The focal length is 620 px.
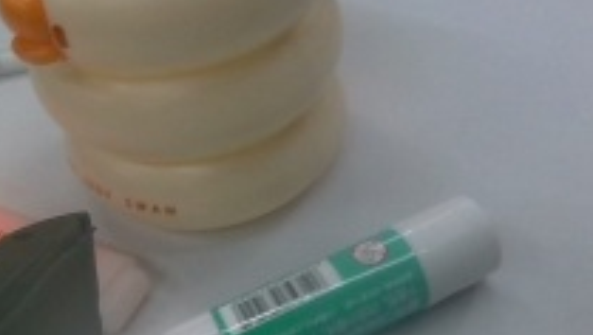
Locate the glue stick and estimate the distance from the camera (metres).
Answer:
(333, 296), 0.161 metres

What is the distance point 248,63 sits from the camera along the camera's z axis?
0.560ft

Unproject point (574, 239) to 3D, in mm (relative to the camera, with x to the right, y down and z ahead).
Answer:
(89, 23, 194)

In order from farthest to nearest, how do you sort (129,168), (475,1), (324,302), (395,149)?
1. (475,1)
2. (395,149)
3. (129,168)
4. (324,302)

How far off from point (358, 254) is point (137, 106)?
7.3cm

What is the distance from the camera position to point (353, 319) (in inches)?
6.36

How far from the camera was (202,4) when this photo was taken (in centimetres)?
15.2

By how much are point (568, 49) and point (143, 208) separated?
0.632 ft

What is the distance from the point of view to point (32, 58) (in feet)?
0.523

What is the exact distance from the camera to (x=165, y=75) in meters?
0.165

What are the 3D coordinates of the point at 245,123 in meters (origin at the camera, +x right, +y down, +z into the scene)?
(-0.015, -0.012, 0.178)

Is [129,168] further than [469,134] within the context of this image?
No

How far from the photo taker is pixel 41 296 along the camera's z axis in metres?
0.076

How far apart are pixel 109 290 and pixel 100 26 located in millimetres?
77

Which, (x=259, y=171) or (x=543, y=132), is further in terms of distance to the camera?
(x=543, y=132)

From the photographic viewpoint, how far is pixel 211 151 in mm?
183

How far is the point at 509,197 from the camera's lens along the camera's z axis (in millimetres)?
210

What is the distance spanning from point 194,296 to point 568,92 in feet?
0.549
